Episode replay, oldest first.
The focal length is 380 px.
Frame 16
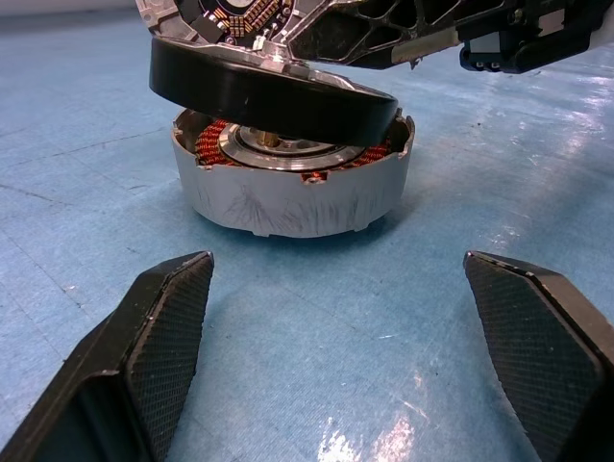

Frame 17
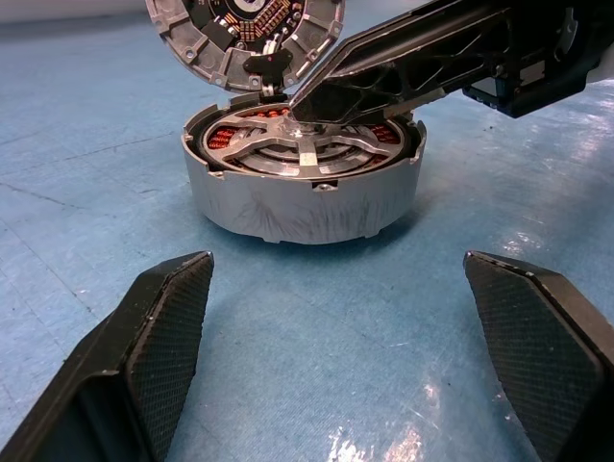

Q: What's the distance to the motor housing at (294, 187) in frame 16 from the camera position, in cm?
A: approx. 11.7 cm
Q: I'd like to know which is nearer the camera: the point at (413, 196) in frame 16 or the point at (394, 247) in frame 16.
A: the point at (394, 247) in frame 16
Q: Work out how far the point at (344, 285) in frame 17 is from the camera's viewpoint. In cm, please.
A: approx. 12.7 cm
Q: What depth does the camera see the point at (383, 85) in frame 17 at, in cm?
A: approx. 12.2 cm
